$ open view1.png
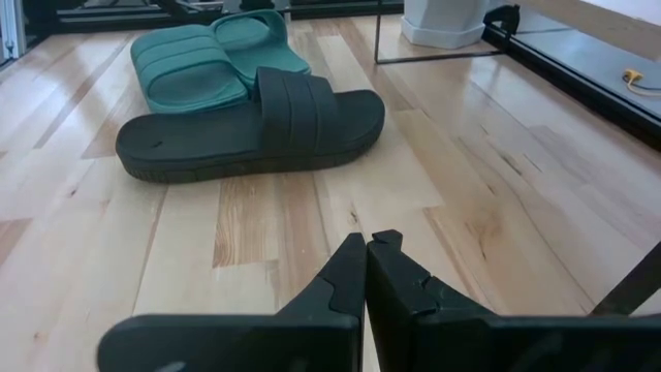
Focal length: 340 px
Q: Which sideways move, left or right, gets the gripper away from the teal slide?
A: right
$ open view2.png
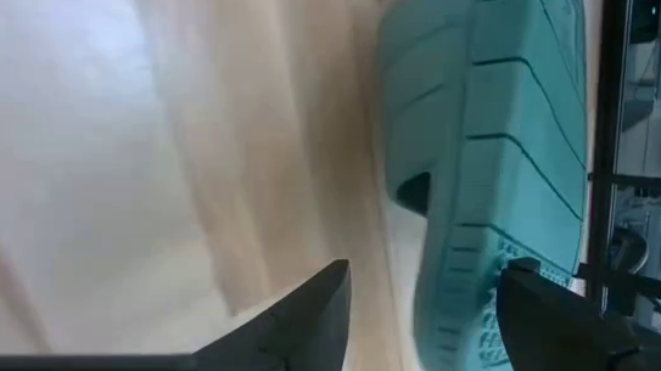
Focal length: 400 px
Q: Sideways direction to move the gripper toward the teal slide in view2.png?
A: right
